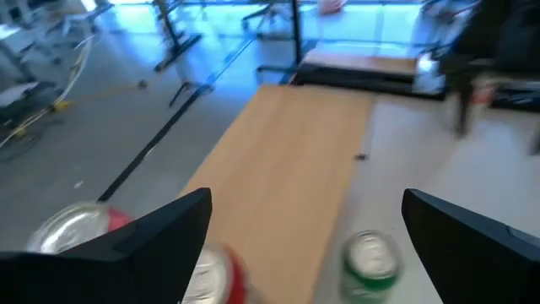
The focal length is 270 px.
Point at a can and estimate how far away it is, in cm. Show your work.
Pixel: (369, 271)
Edges: (342, 266), (400, 266)
Span in the image = 400 - 342 = 58 px
Physical span: about 5.8 cm
Distance = focal length * physical span / span in the image = 270 * 5.8 / 58 = 27.0 cm
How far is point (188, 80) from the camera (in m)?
2.494
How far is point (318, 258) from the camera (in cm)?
27.2
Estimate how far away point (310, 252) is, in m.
0.277
